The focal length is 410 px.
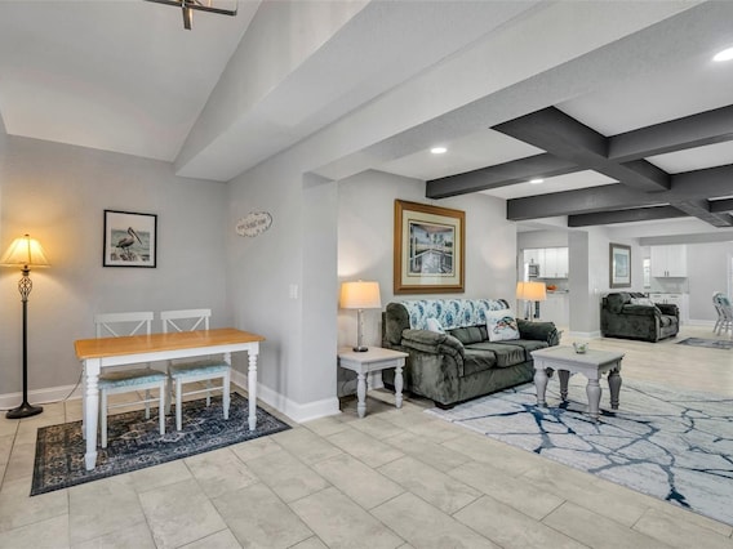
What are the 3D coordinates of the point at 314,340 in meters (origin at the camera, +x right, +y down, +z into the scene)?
(-0.46, 0.58, 3.53)

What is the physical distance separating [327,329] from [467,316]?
214 cm

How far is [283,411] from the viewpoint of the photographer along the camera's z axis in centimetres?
365

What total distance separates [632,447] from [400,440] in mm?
1692

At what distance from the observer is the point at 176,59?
3143 millimetres

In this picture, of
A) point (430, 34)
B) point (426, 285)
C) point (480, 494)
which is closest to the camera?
point (430, 34)

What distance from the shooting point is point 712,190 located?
15.3 ft

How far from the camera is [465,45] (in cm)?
197

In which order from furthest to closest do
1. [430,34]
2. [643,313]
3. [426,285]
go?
[643,313] > [426,285] > [430,34]

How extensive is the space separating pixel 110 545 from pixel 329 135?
8.92ft

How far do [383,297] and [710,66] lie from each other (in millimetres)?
3307

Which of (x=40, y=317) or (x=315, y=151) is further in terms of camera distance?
(x=40, y=317)

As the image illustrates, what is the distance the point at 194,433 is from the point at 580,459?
9.23 ft

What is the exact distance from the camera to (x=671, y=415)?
12.2 feet

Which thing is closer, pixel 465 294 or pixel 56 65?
pixel 56 65

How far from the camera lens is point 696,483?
247cm

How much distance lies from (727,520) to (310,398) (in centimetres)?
274

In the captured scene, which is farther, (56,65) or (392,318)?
(392,318)

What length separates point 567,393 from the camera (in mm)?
4167

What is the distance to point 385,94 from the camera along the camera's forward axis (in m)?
2.49

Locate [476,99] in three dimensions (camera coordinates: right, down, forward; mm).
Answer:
(538, -853, 1984)

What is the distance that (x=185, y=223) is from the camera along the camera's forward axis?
4.63m

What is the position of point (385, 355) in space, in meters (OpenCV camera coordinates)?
(0.17, 0.75, 3.76)
